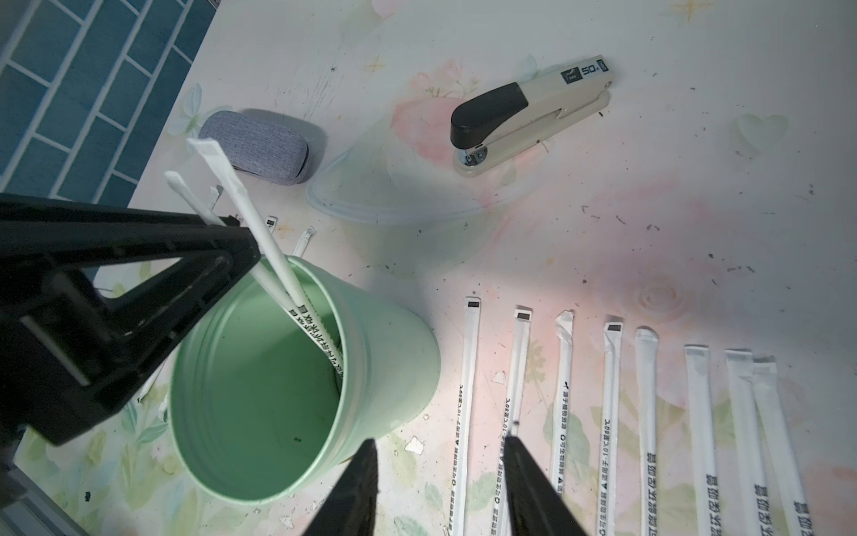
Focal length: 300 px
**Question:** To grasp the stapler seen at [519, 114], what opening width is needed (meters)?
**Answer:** 0.060 meters.

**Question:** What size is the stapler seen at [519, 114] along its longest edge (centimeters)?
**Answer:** 14.6 centimeters.

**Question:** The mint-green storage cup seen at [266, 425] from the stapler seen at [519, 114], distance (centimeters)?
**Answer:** 29.4 centimeters.

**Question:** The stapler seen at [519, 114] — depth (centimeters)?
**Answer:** 26.2 centimeters.

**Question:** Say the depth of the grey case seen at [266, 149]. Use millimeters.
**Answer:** 348 millimeters.

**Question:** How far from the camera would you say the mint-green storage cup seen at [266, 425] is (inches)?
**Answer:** 7.6 inches.

